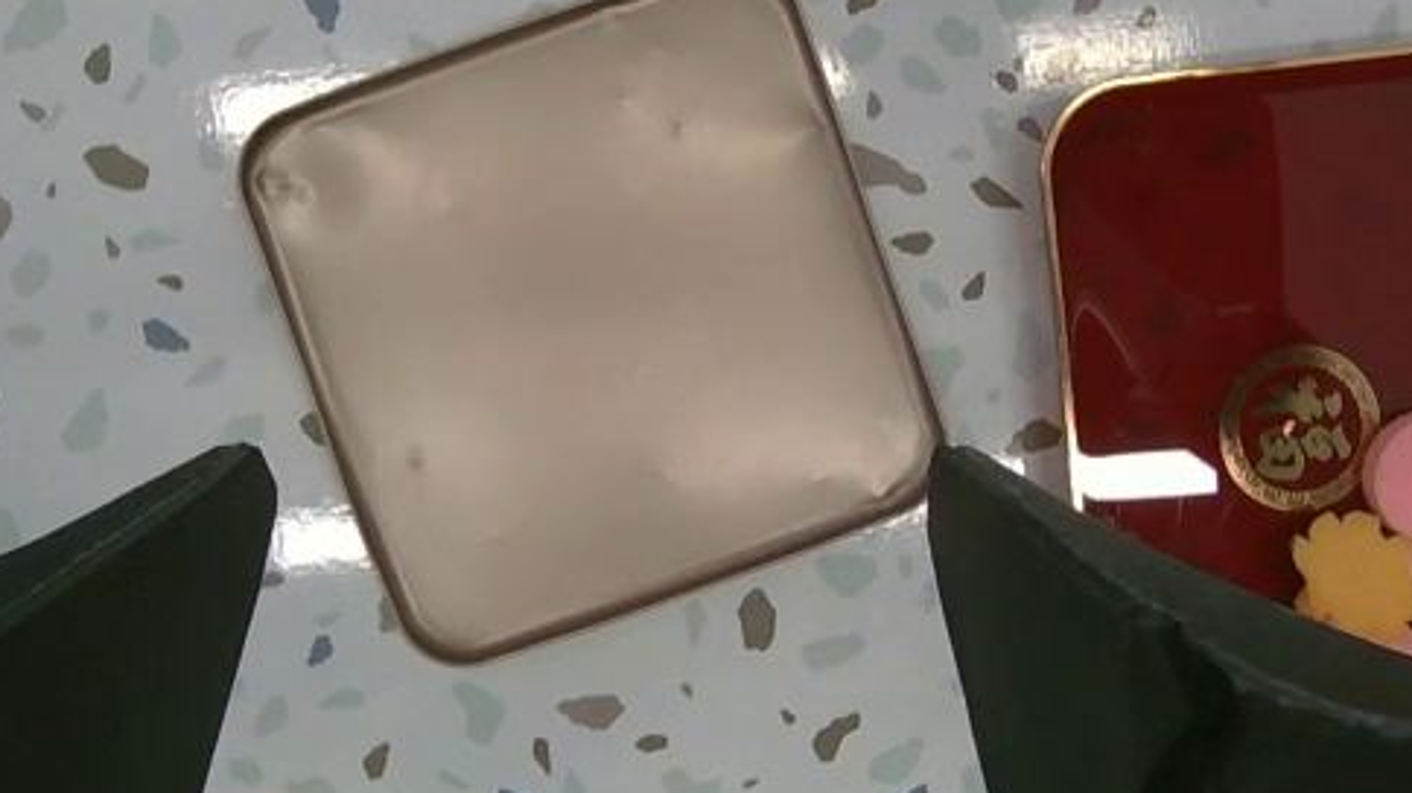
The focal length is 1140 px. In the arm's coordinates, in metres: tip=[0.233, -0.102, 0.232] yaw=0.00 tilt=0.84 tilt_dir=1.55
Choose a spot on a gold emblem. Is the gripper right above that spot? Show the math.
Gold emblem: at (1302, 403)
Spot straight below the gripper: (612, 353)
Offset right in the picture ≈ 0.229 m
Offset up in the picture ≈ -0.017 m
Picture right, in the arm's axes = (cos(yaw), sin(yaw)) = (cos(0.00), sin(0.00)) = (1.000, 0.000)
Picture up, in the arm's axes = (-sin(yaw), cos(yaw)) = (0.000, 1.000)
Move = offset right * picture right + offset up * picture up = 0.229 * (1.000, 0.000) + (-0.017) * (0.000, 1.000) = (0.229, -0.017) m
Target = tip + move = (0.233, -0.102) + (0.229, -0.017) = (0.462, -0.119) m
Length of the move = sqrt(0.229^2 + (-0.017)^2) = 0.230 m
Lined up (within 0.02 m)? 0.230 >= 0.02, so no
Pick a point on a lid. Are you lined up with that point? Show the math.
Lid: at (590, 301)
Spot straight below the gripper: (612, 353)
Offset right in the picture ≈ -0.006 m
Offset up in the picture ≈ 0.017 m
Picture right, in the arm's axes = (cos(yaw), sin(yaw)) = (cos(0.00), sin(0.00)) = (1.000, 0.000)
Picture up, in the arm's axes = (-sin(yaw), cos(yaw)) = (0.000, 1.000)
Move = offset right * picture right + offset up * picture up = -0.006 * (1.000, 0.000) + 0.017 * (0.000, 1.000) = (-0.006, 0.017) m
Target = tip + move = (0.233, -0.102) + (-0.006, 0.017) = (0.227, -0.085) m
Length of the move = sqrt((-0.006)^2 + 0.017^2) = 0.018 m
Lined up (within 0.02 m)? 0.018 < 0.02, so yes
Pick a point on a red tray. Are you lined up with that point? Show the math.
Red tray: at (1311, 243)
Spot straight below the gripper: (612, 353)
Offset right in the picture ≈ 0.232 m
Offset up in the picture ≈ 0.036 m
Picture right, in the arm's axes = (cos(yaw), sin(yaw)) = (cos(0.00), sin(0.00)) = (1.000, 0.000)
Picture up, in the arm's axes = (-sin(yaw), cos(yaw)) = (0.000, 1.000)
Move = offset right * picture right + offset up * picture up = 0.232 * (1.000, 0.000) + 0.036 * (0.000, 1.000) = (0.232, 0.036) m
Target = tip + move = (0.233, -0.102) + (0.232, 0.036) = (0.465, -0.066) m
Length of the move = sqrt(0.232^2 + 0.036^2) = 0.235 m
Lined up (within 0.02 m)? 0.235 >= 0.02, so no
